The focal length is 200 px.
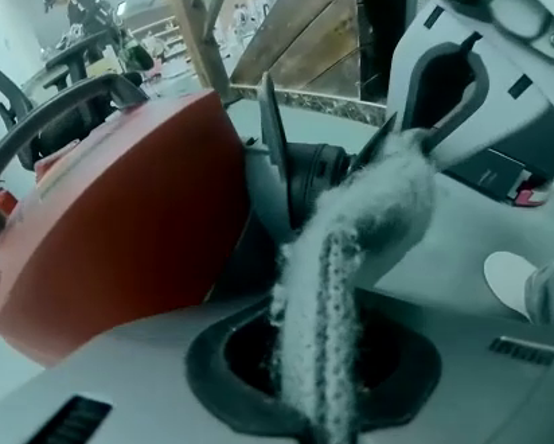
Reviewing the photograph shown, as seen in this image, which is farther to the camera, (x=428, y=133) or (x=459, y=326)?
(x=459, y=326)

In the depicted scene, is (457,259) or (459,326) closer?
(459,326)

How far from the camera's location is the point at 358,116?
0.78m

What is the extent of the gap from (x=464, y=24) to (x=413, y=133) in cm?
7.5

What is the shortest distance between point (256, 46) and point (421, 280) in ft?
4.18

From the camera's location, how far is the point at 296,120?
0.94 m

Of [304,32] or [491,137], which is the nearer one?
[491,137]

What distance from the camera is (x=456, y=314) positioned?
34.6 centimetres

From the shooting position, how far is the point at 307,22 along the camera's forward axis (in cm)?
58.7

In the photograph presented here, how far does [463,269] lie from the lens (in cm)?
38.3

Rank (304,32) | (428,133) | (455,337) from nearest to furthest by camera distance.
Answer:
(428,133) < (455,337) < (304,32)

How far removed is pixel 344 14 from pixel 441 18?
2.489ft

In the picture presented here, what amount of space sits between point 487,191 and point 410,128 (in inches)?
24.49

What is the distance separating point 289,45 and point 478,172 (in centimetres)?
94.1

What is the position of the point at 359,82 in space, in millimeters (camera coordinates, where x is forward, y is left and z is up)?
(655, -327, 557)

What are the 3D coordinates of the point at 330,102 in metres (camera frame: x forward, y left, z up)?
(0.828, -0.243, 0.557)

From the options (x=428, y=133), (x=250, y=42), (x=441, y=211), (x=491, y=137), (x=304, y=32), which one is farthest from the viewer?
(x=250, y=42)

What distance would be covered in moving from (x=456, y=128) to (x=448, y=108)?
44mm

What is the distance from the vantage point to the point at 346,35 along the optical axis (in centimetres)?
53.5

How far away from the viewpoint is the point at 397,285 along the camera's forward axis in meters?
0.43

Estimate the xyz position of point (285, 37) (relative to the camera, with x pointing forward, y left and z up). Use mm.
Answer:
(709, -16, 848)

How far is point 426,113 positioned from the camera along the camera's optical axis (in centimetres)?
10.6

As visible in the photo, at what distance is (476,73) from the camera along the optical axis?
58 millimetres
